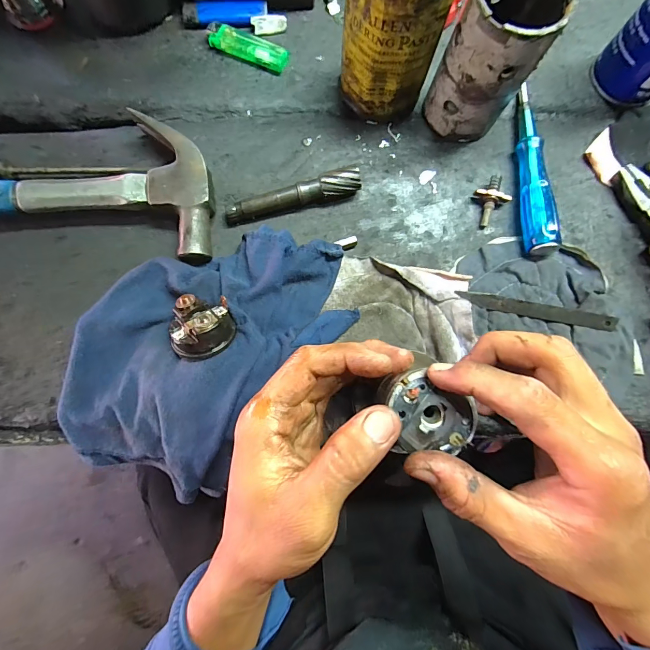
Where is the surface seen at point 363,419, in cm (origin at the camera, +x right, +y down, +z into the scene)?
(1.9, 4.6, 17.7)

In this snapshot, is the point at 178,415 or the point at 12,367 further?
the point at 12,367

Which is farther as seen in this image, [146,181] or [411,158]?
[411,158]

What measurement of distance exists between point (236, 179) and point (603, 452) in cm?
31.8

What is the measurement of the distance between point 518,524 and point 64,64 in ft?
1.661

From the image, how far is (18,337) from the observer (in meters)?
0.295

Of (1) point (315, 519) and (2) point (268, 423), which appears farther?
(2) point (268, 423)

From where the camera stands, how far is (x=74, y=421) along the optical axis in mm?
280

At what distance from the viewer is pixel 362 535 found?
0.456 m

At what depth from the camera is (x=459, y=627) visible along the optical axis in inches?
14.74

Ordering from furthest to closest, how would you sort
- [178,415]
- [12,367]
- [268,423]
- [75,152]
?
[75,152]
[12,367]
[178,415]
[268,423]

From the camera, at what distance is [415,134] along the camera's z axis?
33.0 centimetres

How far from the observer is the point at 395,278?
0.976 ft

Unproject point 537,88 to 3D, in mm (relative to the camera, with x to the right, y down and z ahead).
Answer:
(204, -227, 342)

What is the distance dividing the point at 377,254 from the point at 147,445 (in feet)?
0.811

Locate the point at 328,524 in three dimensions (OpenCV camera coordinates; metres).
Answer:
(0.001, 0.093, 0.168)

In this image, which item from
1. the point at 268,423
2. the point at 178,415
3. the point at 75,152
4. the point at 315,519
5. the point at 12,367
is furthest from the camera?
the point at 75,152

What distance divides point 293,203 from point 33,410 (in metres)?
0.268

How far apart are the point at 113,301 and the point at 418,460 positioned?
0.244 m

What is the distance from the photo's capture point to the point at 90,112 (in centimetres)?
33.4

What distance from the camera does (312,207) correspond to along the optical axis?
0.318 metres

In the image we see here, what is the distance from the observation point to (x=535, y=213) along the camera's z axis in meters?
0.295

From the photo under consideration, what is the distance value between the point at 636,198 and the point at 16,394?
0.533 meters
